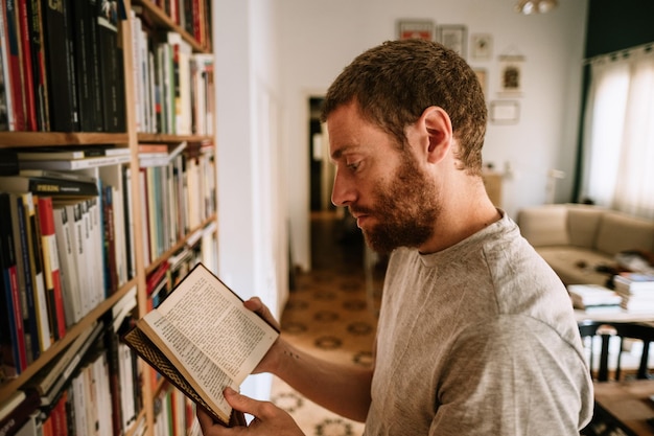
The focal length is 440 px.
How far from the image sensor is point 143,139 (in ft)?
3.99

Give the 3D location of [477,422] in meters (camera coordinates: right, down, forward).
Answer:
(0.20, 0.27, 0.58)

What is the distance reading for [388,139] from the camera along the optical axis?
748 mm

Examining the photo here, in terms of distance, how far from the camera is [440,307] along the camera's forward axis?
707 millimetres

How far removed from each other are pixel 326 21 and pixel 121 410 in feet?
16.1

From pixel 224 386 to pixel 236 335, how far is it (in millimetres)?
129

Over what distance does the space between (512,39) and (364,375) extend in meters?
5.26

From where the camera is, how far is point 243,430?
2.40 ft

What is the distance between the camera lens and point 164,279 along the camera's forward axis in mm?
1351

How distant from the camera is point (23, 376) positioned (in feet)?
2.15

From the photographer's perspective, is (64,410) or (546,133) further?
(546,133)

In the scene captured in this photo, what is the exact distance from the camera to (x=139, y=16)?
124cm

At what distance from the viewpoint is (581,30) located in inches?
208

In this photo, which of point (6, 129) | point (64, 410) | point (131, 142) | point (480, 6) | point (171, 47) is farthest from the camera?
point (480, 6)

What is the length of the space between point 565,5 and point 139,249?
230 inches

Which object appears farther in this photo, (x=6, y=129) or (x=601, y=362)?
(x=601, y=362)

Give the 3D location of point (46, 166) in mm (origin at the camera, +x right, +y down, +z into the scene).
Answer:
(-521, -95, 816)

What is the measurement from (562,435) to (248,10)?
2.05 metres

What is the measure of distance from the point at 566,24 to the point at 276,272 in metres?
4.59

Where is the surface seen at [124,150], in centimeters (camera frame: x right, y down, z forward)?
(-48, -16, 105)

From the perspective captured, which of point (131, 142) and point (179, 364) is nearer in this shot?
point (179, 364)

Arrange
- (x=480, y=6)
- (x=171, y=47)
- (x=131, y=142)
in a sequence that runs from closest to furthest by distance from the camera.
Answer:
(x=131, y=142) → (x=171, y=47) → (x=480, y=6)

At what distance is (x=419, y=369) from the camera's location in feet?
2.34
